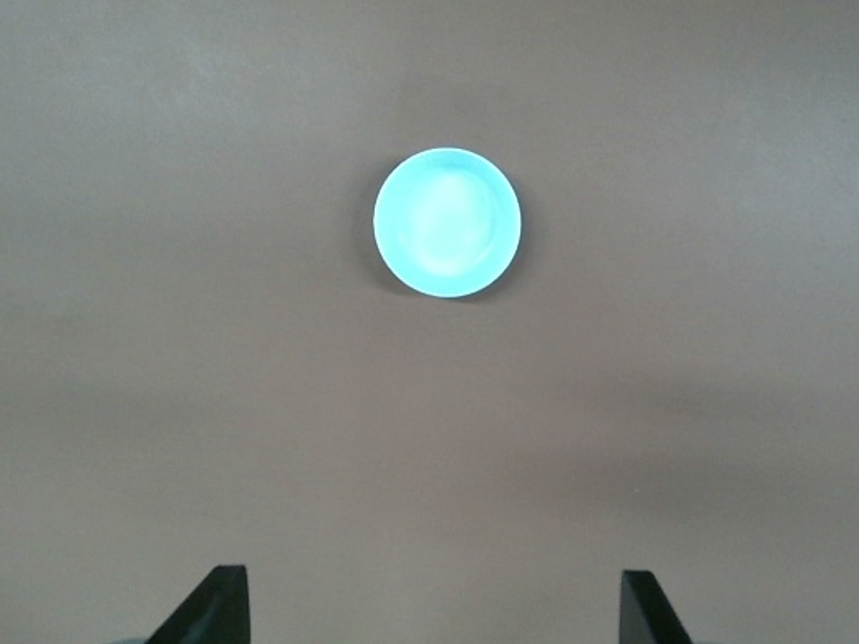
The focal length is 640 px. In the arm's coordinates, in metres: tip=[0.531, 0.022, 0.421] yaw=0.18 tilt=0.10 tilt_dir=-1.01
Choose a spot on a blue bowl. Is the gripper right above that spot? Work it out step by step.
Blue bowl: at (447, 221)
Spot straight below the gripper: (448, 323)
Error right in the image ≈ 0.001 m
Error up in the image ≈ 0.092 m
Image right, in the arm's axes = (cos(yaw), sin(yaw)) = (cos(0.18), sin(0.18)) = (0.984, 0.179)
Image up, in the arm's axes = (-sin(yaw), cos(yaw)) = (-0.179, 0.984)
Move = error right × image right + error up × image up = 0.001 × (0.984, 0.179) + 0.092 × (-0.179, 0.984) = (-0.015, 0.091) m
New position = tip + move = (0.531, 0.022) + (-0.015, 0.091) = (0.516, 0.113) m
Length of the move = √((-0.015)² + 0.091²) = 0.092 m
Lined up (within 0.02 m)? 0.092 ≥ 0.02, so no
